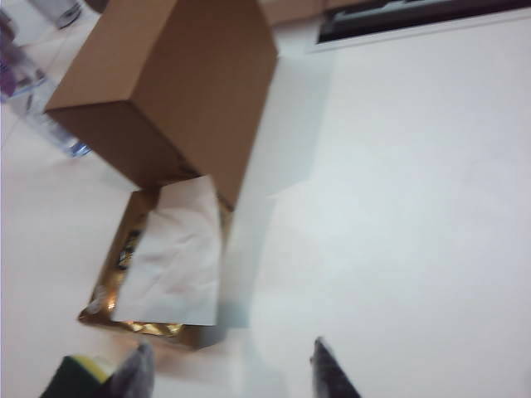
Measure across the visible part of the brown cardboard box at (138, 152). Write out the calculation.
Actual size ≈ 16.7 cm
Edge pixels: (75, 134), (242, 182)
Size in pixels = √((242 − 75)² + (182 − 134)²) = 174 px
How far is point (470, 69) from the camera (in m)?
0.399
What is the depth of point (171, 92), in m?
0.303
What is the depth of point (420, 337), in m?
0.294
